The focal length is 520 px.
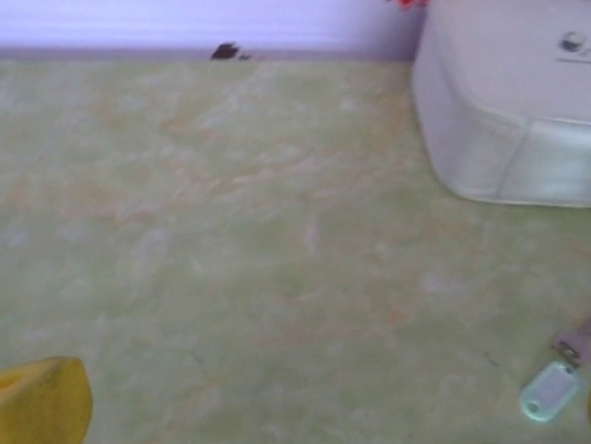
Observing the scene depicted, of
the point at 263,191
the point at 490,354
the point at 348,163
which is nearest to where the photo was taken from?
the point at 490,354

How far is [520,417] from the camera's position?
0.316 metres

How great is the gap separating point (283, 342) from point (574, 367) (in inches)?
7.76

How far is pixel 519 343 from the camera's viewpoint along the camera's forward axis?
1.149 feet

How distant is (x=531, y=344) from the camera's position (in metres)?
0.350

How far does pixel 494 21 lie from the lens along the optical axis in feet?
1.527

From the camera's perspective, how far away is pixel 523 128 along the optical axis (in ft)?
1.239

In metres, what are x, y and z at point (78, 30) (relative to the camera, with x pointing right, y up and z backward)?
(-0.229, 0.202, -0.548)

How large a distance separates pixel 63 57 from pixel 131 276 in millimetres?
325

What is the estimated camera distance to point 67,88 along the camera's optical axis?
0.506 meters

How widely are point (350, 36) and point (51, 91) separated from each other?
0.320 meters

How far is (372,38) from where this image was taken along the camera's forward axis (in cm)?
58.9

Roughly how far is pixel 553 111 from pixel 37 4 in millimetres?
500

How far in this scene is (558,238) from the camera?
1.366ft

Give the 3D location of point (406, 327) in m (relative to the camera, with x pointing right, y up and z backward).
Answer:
(0.076, -0.072, -0.353)

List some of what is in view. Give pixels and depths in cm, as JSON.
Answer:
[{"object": "loose pale-mint tagged key", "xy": [552, 390], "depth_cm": 32.6}]

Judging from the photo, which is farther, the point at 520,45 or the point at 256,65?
the point at 256,65

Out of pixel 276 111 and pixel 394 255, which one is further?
pixel 276 111
